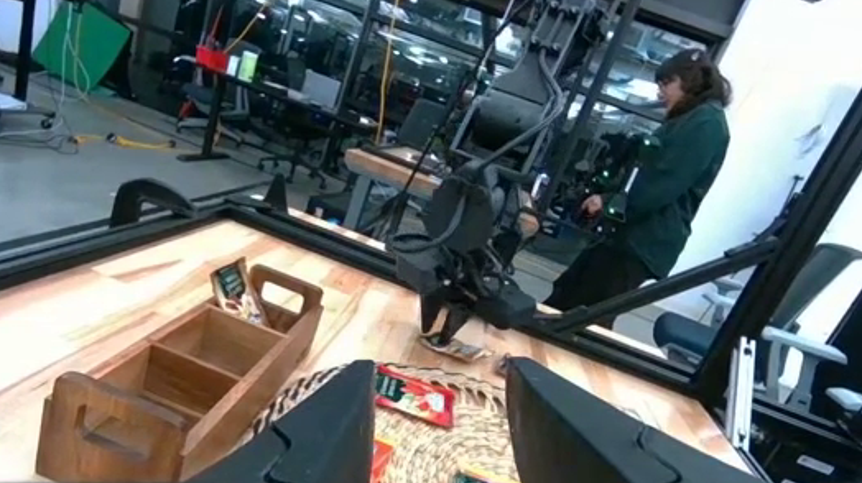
Q1. Would the fingertips stop short of the small wooden tray @ [147, 418] with the gripper advancing 23 centimeters? True or false?
A1. False

Q2. In the camera image, which side of the gripper is the small wooden tray @ [147, 418] on: left or right?
A2. left

Q3. Which vertical image direction gets the gripper out of the way of the small wooden tray @ [147, 418]?
A3. up

